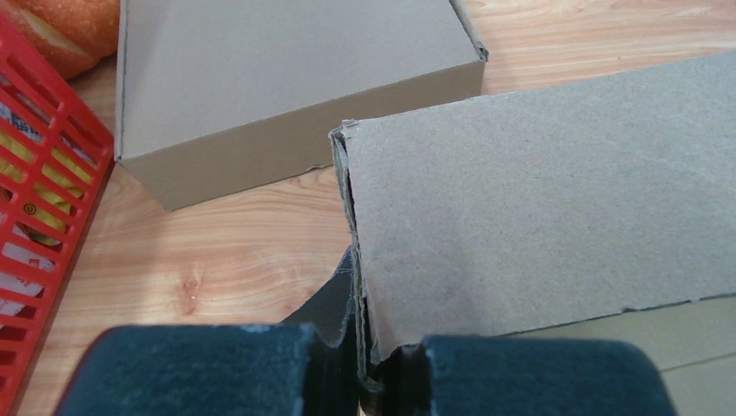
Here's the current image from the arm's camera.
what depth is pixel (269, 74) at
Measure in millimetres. The distance from the camera to pixel (269, 74) is 267 mm.
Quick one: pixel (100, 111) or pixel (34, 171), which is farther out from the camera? Ranking pixel (34, 171) and pixel (100, 111) by depth, the farther comes out as pixel (100, 111).
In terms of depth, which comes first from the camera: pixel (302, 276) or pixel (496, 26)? Looking at pixel (302, 276) and pixel (496, 26), what sits nearer the lens is pixel (302, 276).
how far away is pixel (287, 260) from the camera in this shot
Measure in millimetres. From where the picture was taken, pixel (287, 260) is about 273 mm away.
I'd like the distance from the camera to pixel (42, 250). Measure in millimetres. Measured from the camera, pixel (42, 250) is 254 mm away.
